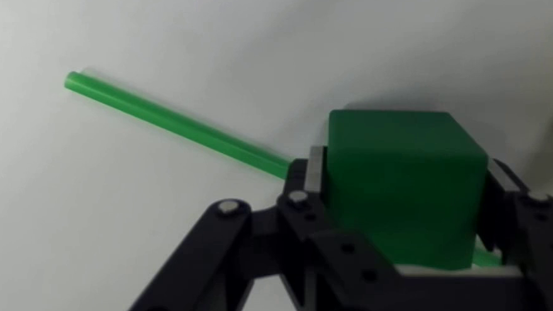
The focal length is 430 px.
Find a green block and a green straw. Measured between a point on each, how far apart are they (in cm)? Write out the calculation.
Green block: at (407, 161), depth ≈ 14.4 cm
Green straw: at (91, 87), depth ≈ 18.3 cm
Gap in the image plane ≈ 12.8 cm
Depth gap = 18.3 − 14.4 = 3.9 cm
Total distance = √(gap in the image plane² + depth gap²) = √(12.8² + 3.9²) = 13.4 cm
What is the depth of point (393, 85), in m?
0.18
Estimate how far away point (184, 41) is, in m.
0.18
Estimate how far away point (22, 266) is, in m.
0.23
